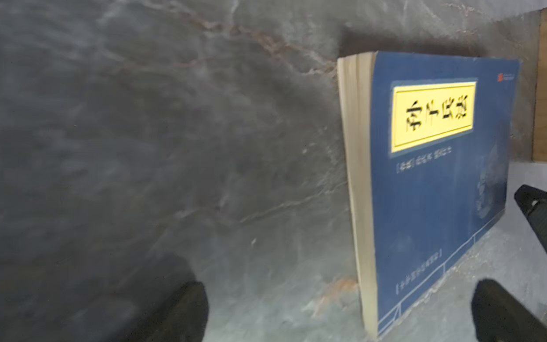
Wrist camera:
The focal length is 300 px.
- How far does the camera sit from pixel x=510, y=89? Reply in plain English.
- It's about 20.3 centimeters away.
- Say the depth of pixel x=527, y=113. Reply in plain English.
- 29.2 centimeters, roughly.
- For this image, determine the depth of pixel x=529, y=31. Reply in plain English.
- 29.1 centimeters from the camera.
- From where this photo was taken, how far away is pixel x=215, y=13? Reply in plain English.
- 10.5 centimeters or so.
